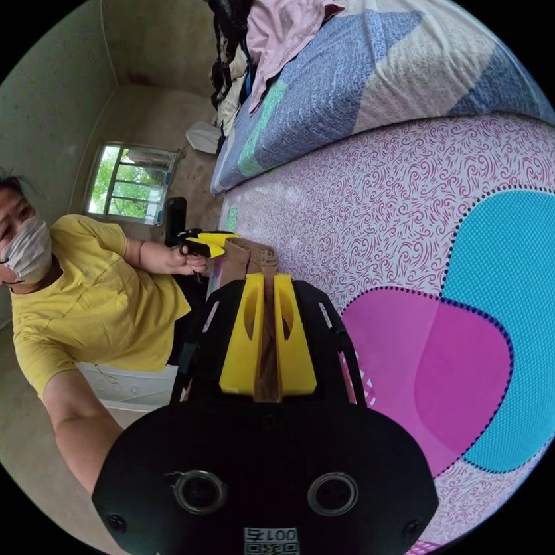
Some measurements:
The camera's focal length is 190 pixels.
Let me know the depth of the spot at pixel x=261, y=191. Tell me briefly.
The spot at pixel x=261, y=191 is at a depth of 44.8 centimeters.
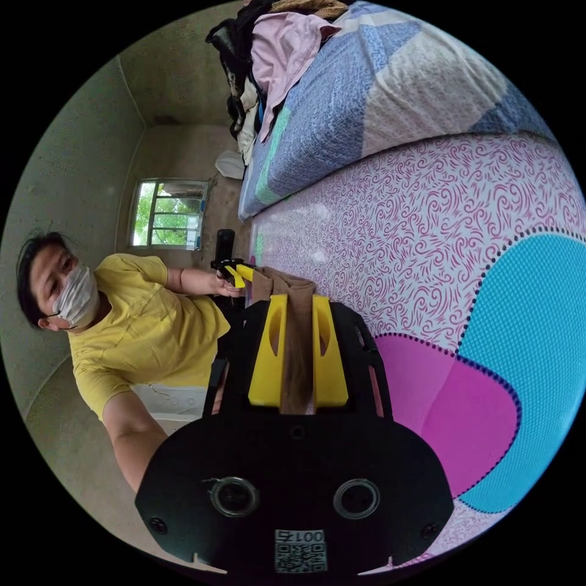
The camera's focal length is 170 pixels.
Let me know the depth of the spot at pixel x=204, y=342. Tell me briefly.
The spot at pixel x=204, y=342 is at a depth of 77.5 centimeters.
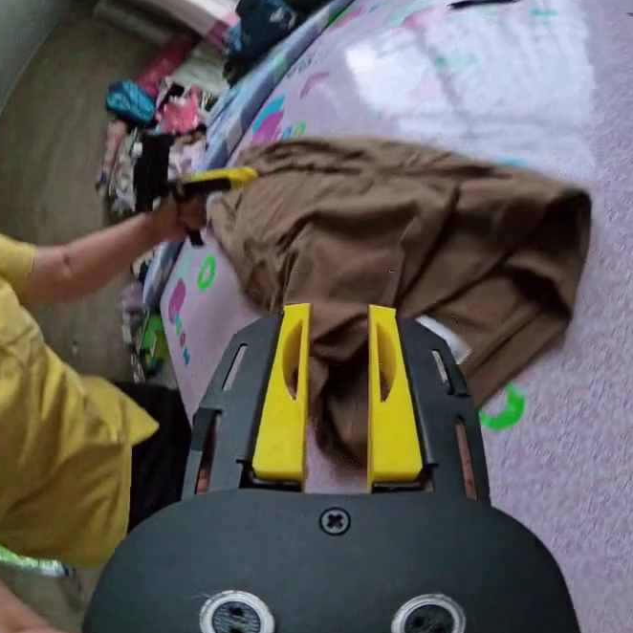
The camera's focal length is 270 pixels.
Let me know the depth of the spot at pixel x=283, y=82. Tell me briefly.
The spot at pixel x=283, y=82 is at a depth of 63.5 centimeters.
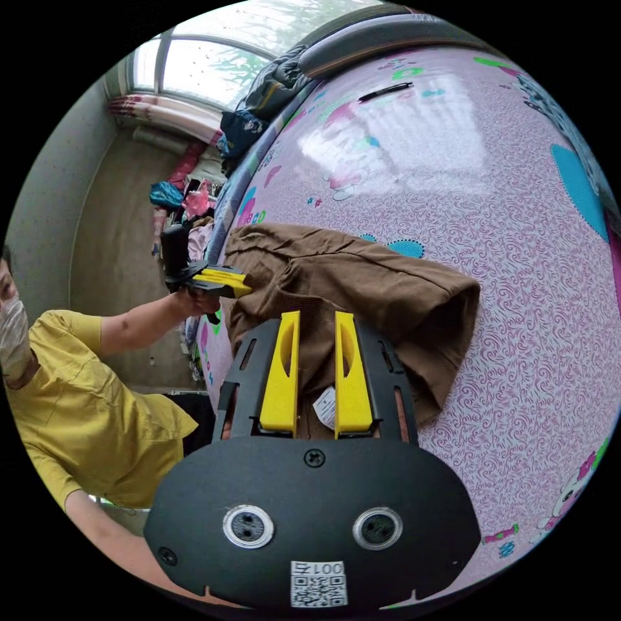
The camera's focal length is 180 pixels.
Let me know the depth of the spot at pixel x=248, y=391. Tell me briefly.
The spot at pixel x=248, y=391 is at a depth of 6.9 centimeters.
